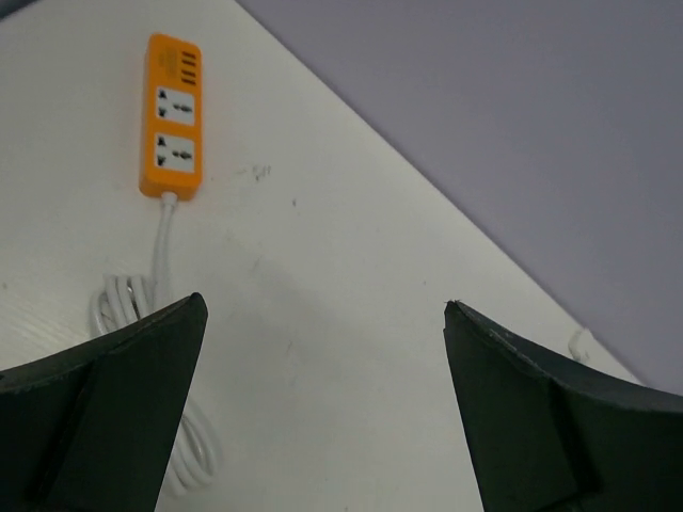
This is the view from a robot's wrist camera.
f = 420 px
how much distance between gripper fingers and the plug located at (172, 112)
315 millimeters
